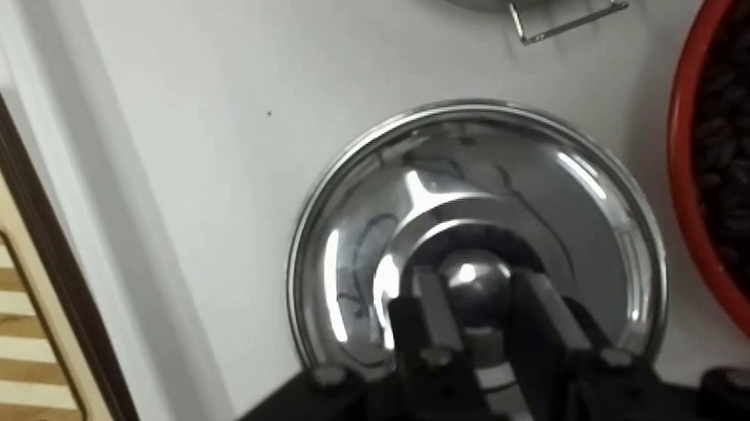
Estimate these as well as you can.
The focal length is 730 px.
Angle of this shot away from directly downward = 3°
